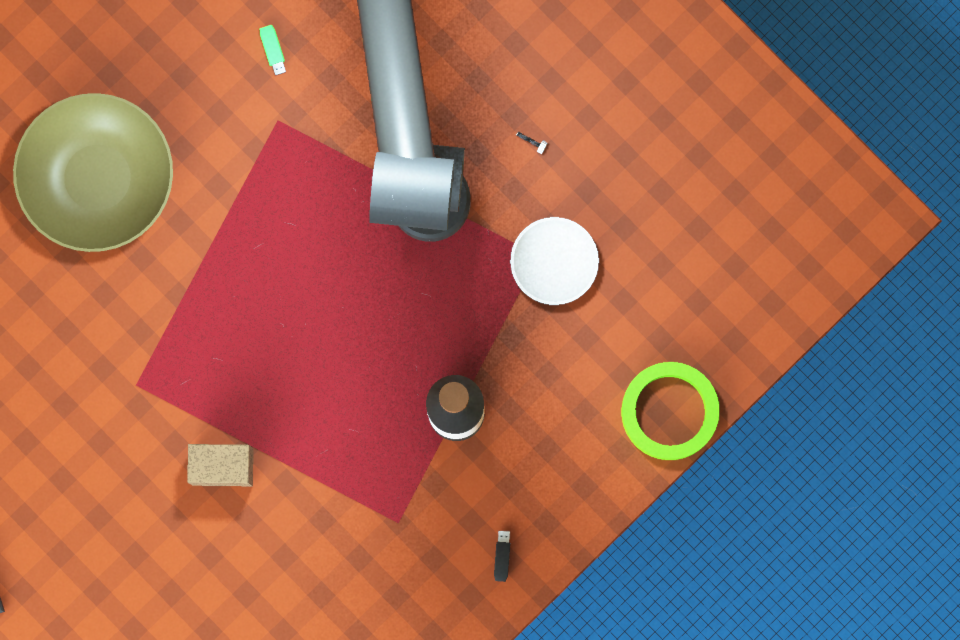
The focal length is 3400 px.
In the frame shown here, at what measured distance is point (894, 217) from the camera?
367.6 cm

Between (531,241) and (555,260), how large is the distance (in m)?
0.033

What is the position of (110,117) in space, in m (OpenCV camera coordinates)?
(-0.399, -0.219, 3.674)

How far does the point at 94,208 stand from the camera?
144.81 inches

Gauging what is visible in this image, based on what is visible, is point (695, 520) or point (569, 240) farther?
point (695, 520)

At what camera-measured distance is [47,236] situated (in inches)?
143.14

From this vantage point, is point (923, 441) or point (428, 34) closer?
point (428, 34)

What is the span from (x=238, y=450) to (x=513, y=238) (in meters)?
0.378

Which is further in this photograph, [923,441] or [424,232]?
[923,441]

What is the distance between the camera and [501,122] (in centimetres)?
368.9

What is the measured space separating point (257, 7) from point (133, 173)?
0.226 meters

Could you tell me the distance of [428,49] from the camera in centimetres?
369.8

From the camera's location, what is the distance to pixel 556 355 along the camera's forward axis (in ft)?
12.020

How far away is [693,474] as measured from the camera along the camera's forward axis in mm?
4384

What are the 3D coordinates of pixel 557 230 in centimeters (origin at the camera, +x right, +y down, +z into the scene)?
(8.4, -9.6, 366.6)

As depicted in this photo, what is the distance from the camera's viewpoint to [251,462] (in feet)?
11.899

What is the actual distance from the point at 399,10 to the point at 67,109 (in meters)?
0.596
